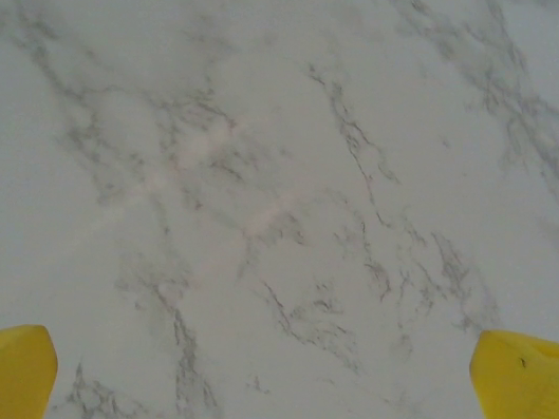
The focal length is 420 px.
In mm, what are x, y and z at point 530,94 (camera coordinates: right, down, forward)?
(195, -89, 332)

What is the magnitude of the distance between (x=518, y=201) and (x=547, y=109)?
0.275ft

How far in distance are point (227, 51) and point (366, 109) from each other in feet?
0.327

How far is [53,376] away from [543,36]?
16.10 inches

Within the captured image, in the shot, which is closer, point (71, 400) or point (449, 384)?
point (71, 400)

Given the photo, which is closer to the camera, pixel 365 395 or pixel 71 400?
pixel 71 400

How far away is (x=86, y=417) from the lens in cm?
20.6

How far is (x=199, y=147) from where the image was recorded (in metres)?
0.247

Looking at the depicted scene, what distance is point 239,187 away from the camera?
0.250 metres

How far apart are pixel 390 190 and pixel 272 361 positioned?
13.5 centimetres

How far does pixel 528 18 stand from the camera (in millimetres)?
345

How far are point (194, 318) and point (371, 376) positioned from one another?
11.5 centimetres

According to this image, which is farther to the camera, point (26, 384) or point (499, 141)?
point (499, 141)

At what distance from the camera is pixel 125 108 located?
0.781ft

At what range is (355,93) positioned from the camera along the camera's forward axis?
28.5cm

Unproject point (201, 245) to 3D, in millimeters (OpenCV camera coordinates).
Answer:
(-45, 21, 238)

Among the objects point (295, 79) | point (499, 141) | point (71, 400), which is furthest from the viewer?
point (499, 141)

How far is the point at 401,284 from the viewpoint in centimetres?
27.2

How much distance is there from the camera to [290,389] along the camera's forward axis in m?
0.239

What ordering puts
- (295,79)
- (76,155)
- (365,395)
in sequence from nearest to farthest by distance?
1. (76,155)
2. (365,395)
3. (295,79)

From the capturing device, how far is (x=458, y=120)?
0.307 metres

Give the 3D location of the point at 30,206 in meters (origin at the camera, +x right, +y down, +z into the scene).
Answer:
(-0.134, -0.002, 0.214)

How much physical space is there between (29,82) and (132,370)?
170mm
